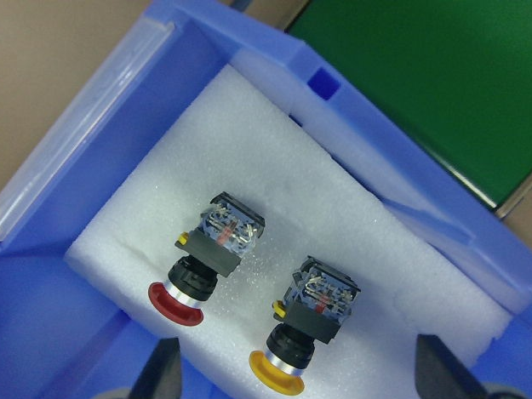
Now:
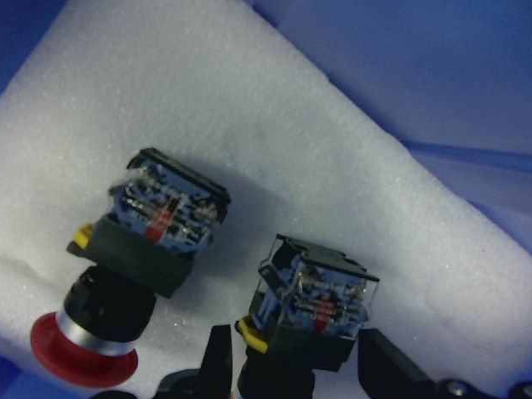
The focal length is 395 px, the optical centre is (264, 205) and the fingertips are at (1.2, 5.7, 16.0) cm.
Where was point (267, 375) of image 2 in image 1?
[281, 334]
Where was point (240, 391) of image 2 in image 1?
[267, 344]
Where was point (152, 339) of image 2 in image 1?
[211, 308]
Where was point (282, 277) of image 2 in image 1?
[303, 277]
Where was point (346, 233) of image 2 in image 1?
[338, 253]
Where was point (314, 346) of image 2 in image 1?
[314, 322]
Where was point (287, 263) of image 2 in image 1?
[307, 269]
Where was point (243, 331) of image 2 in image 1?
[275, 306]
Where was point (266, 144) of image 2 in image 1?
[291, 193]
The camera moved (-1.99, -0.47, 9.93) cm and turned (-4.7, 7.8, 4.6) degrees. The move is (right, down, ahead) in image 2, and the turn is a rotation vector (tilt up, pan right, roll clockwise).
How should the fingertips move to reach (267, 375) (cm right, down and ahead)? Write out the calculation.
In image 1: (281, 334)
Lens distortion: small
With the camera's turn undone = (281, 334) rotated by (4.7, -7.8, -4.6) degrees = (236, 300)
Parallax in y = 300 − 375 = -75 px
Pixels from centre = 300 − 205 = 95 px
Depth = (focal length × move down − pixels from centre × move ahead) / parallax = (395 × (-0.47) − 95 × 9.93) / (-75) = (-185.65 − 943.35) / (-75) = -1129 / (-75) = 15.1 cm
Right of the camera = (x − centre x) × depth / focal length = (267 − 264) × 15.1 / 395 = 0.1 cm
Down from the camera = (y − centre y) × depth / focal length = (375 − 205) × 15.1 / 395 = 6.5 cm
From the fingertips = (right, down, depth) − fingertips = (0.1, 6.5, 15.1) − (1.2, 5.7, 16.0) = (-1.1, 0.8, -0.9) cm
Between the fingers? yes
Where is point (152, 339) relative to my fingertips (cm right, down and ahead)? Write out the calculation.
In image 1: (211, 308)
Lens distortion: small
With the camera's turn undone = (211, 308) rotated by (4.7, -7.8, -4.6) degrees = (164, 282)
Parallax in y = 282 − 339 = -57 px
Pixels from centre = 282 − 205 = 77 px
Depth = (focal length × move down − pixels from centre × move ahead) / parallax = (395 × (-0.47) − 77 × 9.93) / (-57) = (-185.65 − 764.61) / (-57) = -950.26 / (-57) = 16.7 cm
Right of the camera = (x − centre x) × depth / focal length = (152 − 264) × 16.7 / 395 = -4.7 cm
Down from the camera = (y − centre y) × depth / focal length = (339 − 205) × 16.7 / 395 = 5.7 cm
From the fingertips = (right, down, depth) − fingertips = (-4.7, 5.7, 16.7) − (1.2, 5.7, 16.0) = (-5.9, 0.0, 0.7) cm
Between the fingers? no
